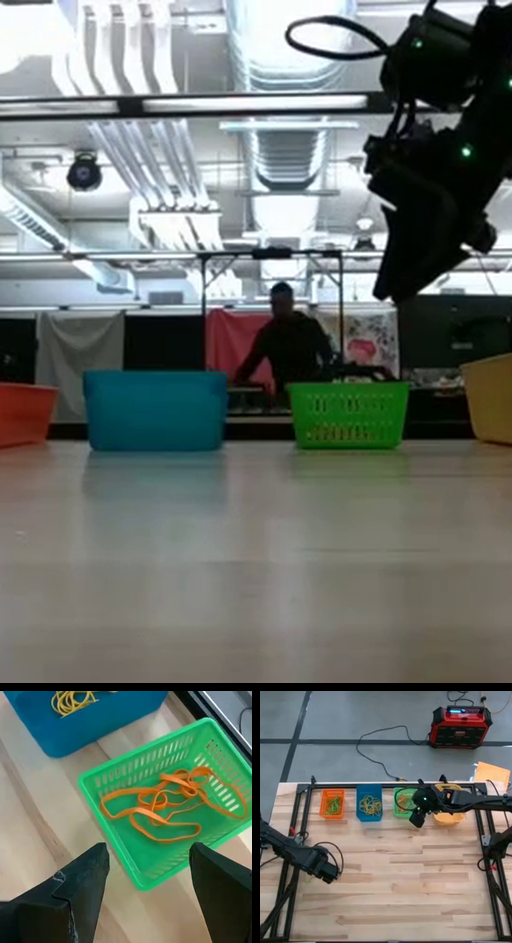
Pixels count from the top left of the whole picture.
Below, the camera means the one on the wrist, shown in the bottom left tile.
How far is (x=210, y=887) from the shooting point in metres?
0.085

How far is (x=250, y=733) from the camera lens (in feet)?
4.397

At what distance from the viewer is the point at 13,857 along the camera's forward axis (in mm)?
228

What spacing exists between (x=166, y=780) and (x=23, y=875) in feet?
0.582

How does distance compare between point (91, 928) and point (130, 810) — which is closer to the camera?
point (91, 928)

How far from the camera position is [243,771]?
0.218m

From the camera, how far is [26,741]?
26.8 centimetres

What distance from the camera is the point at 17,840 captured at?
0.766 ft

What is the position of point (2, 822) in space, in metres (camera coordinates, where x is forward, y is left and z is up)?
(0.238, 0.128, -0.005)

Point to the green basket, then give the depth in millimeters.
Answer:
[178, 796], 253 millimeters

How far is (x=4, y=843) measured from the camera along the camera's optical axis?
232mm

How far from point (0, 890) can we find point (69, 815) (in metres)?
0.097

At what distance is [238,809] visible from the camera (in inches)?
9.37

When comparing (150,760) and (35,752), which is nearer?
(150,760)

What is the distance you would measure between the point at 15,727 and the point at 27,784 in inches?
3.07

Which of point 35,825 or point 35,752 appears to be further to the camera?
point 35,752

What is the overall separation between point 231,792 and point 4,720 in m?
0.276

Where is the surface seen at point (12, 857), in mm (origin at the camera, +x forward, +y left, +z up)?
(228, 113, -40)

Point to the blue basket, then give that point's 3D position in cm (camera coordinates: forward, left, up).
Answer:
(97,719), at (23.6, 3.0, 10.2)
